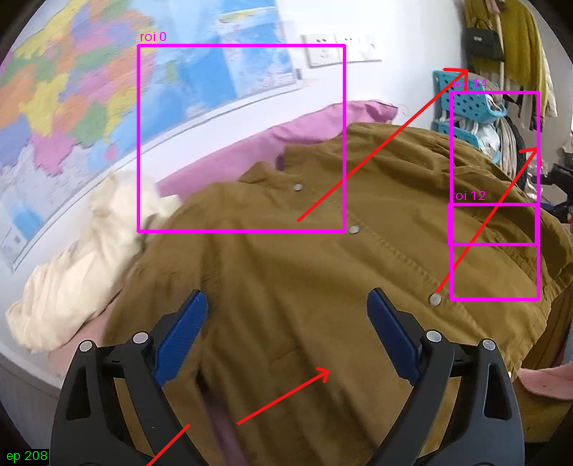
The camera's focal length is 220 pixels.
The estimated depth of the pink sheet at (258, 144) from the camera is 40.4 cm.
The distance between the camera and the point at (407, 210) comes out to 26.0 cm.
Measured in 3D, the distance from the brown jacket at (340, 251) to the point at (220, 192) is 19.2 cm.
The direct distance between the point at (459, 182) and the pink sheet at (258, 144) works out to 35.8 cm.
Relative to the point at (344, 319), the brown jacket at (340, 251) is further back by 5.6 cm.
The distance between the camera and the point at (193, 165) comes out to 36.4 cm.
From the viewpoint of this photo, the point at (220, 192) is 31.4 cm away.
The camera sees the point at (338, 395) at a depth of 13.9 cm.
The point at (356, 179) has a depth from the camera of 33.8 cm.
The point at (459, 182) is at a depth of 24.0 cm.
